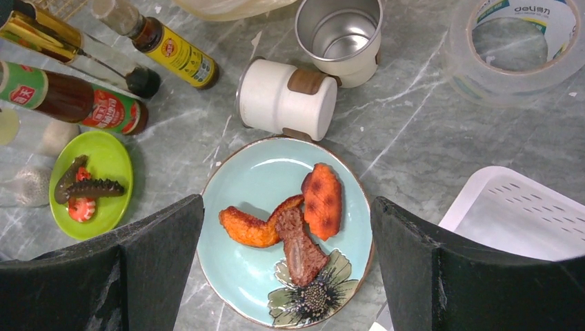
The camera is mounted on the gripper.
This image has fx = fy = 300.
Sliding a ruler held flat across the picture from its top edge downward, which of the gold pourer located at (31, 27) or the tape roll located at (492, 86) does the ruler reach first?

the gold pourer

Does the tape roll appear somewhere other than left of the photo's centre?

yes

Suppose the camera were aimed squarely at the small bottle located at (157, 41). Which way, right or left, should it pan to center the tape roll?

right

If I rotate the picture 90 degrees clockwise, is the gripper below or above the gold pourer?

below

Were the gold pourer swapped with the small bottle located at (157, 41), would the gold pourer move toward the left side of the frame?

no

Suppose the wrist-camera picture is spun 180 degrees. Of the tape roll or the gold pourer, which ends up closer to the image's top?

the tape roll

